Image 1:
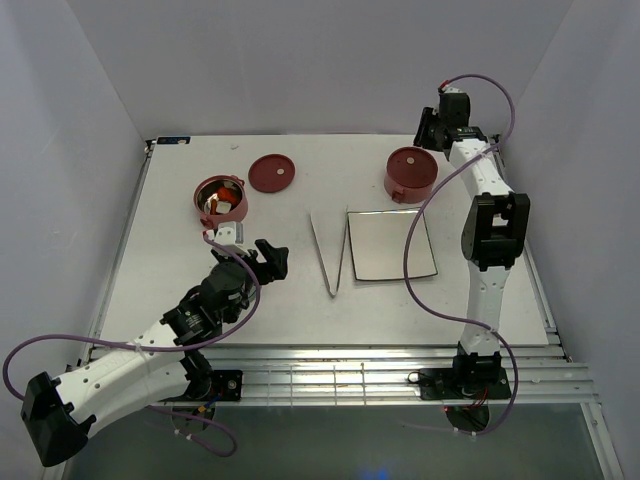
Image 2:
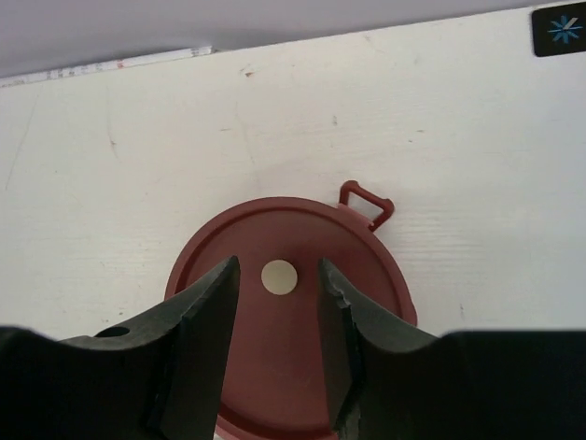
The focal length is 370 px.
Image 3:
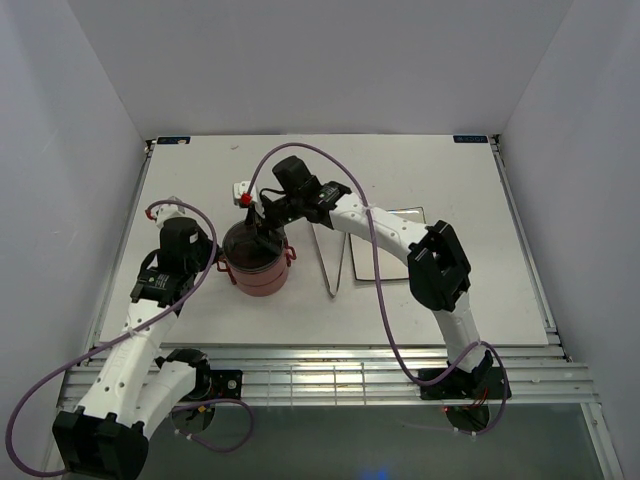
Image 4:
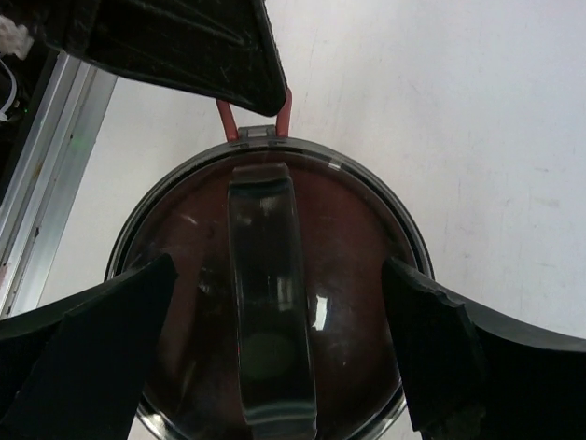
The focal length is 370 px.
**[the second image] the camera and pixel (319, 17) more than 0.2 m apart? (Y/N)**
Y

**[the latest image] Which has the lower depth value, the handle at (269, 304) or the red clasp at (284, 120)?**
The handle is in front.

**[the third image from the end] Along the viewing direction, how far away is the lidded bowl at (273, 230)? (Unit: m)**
Around 0.219 m.

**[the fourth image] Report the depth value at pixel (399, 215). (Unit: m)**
Roughly 0.164 m.

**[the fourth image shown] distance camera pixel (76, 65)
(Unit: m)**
0.362 m.

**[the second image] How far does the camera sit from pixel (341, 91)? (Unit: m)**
About 0.280 m from the camera.

